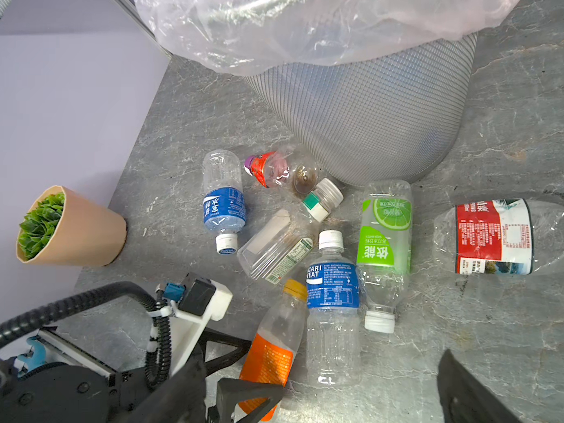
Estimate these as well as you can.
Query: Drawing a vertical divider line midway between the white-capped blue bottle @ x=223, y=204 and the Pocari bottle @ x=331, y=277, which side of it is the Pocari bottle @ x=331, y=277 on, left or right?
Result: right
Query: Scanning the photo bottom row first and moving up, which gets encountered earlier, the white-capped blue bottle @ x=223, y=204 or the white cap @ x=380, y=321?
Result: the white cap
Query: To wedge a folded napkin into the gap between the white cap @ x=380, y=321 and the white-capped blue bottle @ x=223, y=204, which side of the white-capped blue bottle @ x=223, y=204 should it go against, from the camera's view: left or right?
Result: right
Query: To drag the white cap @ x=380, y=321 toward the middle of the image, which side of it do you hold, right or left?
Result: left
